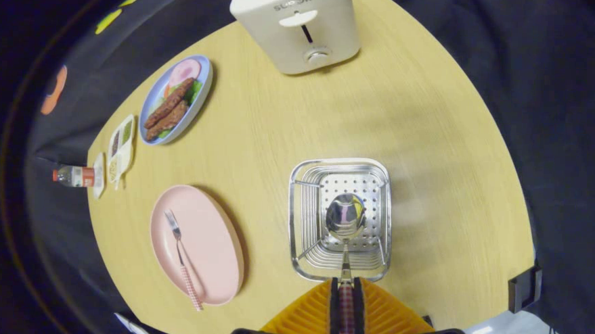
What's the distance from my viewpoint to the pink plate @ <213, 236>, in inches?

Around 11.6 inches.

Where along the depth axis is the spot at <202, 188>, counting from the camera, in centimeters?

Around 32.3 centimeters.

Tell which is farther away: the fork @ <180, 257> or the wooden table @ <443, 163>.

The fork.

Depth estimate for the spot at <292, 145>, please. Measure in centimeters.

Around 28.7 centimeters.

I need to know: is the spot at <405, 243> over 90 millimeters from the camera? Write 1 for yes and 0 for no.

1

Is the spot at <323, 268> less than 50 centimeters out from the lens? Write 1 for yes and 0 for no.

1

